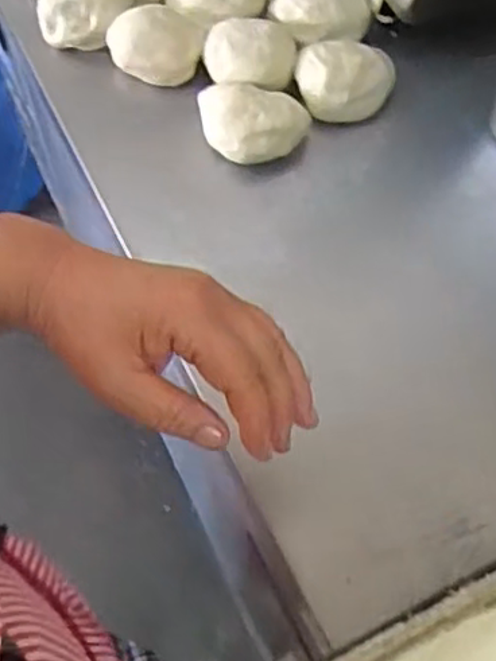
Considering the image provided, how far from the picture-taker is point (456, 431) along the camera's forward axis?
55.1 centimetres

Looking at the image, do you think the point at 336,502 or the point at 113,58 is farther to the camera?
the point at 113,58

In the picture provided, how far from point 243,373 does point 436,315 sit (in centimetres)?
27.9

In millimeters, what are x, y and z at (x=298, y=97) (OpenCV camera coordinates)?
(41, -189, 637)

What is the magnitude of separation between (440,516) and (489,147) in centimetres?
29.0

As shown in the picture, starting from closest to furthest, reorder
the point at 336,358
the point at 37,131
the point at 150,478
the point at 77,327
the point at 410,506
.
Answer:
the point at 77,327
the point at 410,506
the point at 336,358
the point at 37,131
the point at 150,478

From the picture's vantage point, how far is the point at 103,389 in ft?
1.17

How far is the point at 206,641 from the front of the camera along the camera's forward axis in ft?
4.08

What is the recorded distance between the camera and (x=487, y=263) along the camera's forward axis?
0.60 m

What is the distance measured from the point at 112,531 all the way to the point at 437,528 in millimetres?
892

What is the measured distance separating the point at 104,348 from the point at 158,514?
1.01 m

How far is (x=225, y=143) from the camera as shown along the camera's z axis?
59.6 centimetres

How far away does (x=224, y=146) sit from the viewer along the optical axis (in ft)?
1.97

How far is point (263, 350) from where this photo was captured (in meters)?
0.37

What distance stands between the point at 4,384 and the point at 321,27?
0.90 meters

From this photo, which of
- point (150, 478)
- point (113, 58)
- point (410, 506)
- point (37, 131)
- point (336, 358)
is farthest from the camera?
point (150, 478)

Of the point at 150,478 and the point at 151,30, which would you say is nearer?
the point at 151,30

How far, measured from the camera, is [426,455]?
0.55m

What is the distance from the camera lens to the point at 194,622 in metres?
1.26

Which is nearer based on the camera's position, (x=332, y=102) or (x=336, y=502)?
(x=336, y=502)

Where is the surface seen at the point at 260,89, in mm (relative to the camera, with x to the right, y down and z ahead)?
(10, -189, 614)

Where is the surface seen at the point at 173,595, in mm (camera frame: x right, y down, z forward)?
(-117, 407, 1280)

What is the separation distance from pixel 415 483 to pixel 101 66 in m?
0.42
